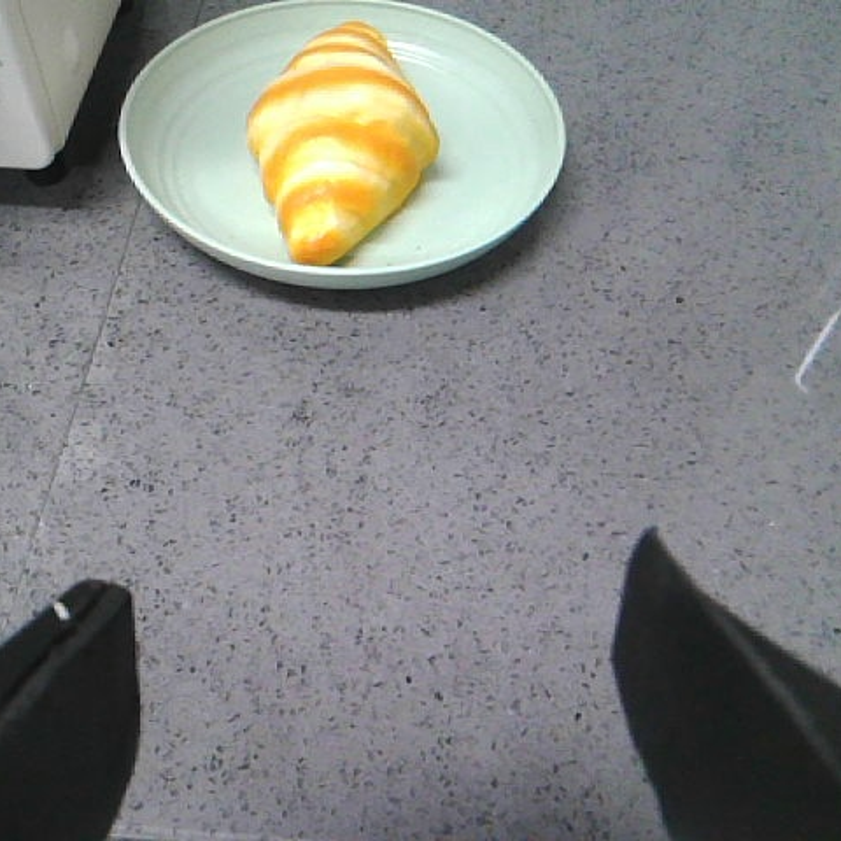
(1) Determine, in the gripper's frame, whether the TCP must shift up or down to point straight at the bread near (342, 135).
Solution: Up
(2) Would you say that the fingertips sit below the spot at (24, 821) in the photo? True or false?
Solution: False
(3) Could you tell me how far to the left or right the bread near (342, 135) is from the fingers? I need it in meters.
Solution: Left 0.010 m
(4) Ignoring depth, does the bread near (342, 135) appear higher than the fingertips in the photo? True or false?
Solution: True
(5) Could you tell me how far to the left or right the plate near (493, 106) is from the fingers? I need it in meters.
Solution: Right 0.062 m
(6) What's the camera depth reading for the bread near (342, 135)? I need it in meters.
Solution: 0.354 m
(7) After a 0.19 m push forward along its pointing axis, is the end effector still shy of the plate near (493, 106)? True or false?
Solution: True
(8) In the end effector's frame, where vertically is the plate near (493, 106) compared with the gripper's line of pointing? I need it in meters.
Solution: Up 0.057 m
